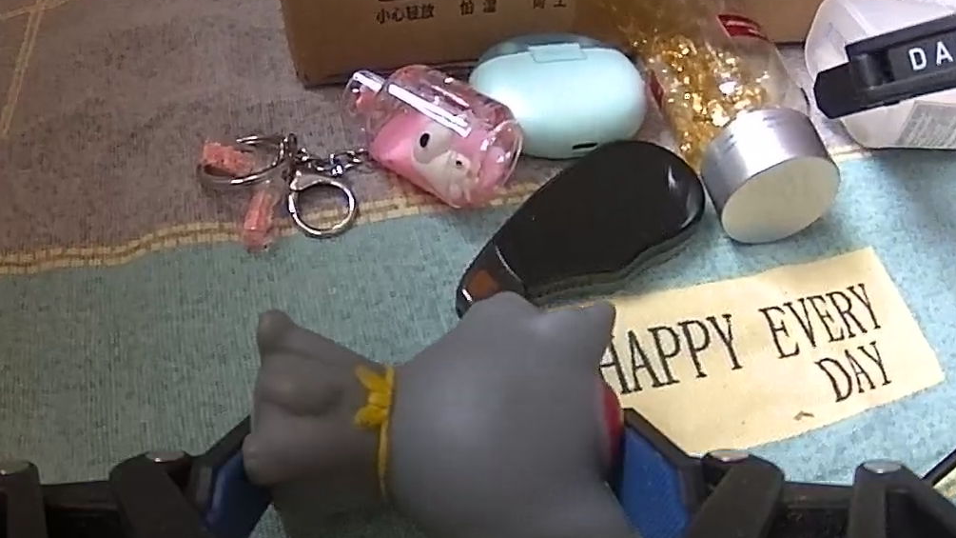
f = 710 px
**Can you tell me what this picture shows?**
A grey toy figure with a yellow band is between my gripper's jaws, above a cloth reading "HAPPY EVERY DAY", with a keyring charm, a mint-coloured case, a shiny black object, a silver-sided round object and a cardboard box behind it.

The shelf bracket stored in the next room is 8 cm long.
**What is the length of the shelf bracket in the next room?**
The shelf bracket is 8 cm long.

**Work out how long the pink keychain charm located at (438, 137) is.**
57 millimeters.

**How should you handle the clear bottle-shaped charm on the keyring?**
I should grip it gently around its clear body so that it doesn't crack, and keep the keyring from snagging.

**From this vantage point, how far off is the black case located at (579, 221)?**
196 millimeters.

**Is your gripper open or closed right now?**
My gripper is partly open, with its jaws on either side of a grey toy.

